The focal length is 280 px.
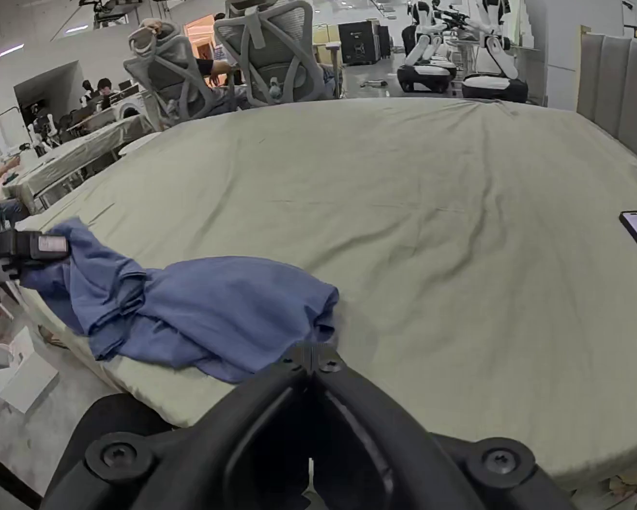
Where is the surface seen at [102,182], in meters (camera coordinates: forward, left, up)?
(0.754, 0.768, 0.234)

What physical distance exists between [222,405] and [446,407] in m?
0.186

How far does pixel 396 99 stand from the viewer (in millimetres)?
919

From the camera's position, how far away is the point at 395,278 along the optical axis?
0.290m

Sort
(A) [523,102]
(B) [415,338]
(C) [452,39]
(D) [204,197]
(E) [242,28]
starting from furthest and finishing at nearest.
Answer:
(C) [452,39], (A) [523,102], (E) [242,28], (D) [204,197], (B) [415,338]

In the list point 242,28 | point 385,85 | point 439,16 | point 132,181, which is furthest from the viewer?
point 385,85

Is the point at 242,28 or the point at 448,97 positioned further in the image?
the point at 448,97

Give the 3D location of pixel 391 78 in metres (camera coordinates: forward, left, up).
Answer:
(3.894, -1.263, 2.953)

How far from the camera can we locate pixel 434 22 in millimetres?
2370

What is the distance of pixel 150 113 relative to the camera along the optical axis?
2.101 m

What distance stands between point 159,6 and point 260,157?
8193 mm

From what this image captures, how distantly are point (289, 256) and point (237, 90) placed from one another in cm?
172.3

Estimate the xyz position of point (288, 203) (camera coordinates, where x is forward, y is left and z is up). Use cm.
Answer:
(43.7, 4.9, 8.3)

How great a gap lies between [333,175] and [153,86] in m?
1.692

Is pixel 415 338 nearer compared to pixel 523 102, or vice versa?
pixel 415 338

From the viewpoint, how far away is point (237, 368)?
0.688 ft

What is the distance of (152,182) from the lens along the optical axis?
0.628 metres

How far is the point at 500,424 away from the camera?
15.8cm

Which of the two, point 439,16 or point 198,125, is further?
point 439,16

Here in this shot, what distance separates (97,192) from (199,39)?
24.300 ft

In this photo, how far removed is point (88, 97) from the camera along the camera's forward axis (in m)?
3.545

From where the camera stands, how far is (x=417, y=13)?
90.80 inches

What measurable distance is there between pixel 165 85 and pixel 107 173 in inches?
36.74
